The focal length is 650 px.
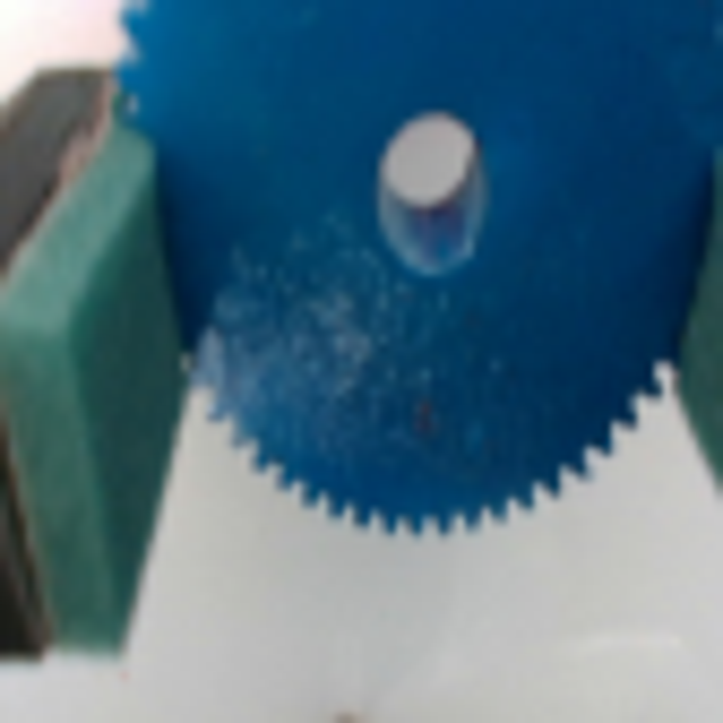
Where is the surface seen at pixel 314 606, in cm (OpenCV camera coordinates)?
(-1.9, 9.0, 22.9)

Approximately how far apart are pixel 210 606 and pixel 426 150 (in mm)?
179

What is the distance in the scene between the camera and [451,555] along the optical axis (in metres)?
0.223

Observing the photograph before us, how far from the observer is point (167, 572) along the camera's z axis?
0.225m

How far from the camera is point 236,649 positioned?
0.768 ft

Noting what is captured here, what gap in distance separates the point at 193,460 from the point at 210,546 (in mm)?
33

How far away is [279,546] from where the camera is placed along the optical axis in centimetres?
22.2

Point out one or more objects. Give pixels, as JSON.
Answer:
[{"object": "blue gear", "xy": [400, 271]}]

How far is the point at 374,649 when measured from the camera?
9.31 inches

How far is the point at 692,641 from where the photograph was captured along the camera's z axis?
0.242 m

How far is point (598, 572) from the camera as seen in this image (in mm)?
230

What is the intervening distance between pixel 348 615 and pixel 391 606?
0.016 meters

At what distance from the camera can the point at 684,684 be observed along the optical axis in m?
0.245

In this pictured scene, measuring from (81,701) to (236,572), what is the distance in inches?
4.11

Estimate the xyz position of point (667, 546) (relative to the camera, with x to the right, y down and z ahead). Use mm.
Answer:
(117, 70, 228)
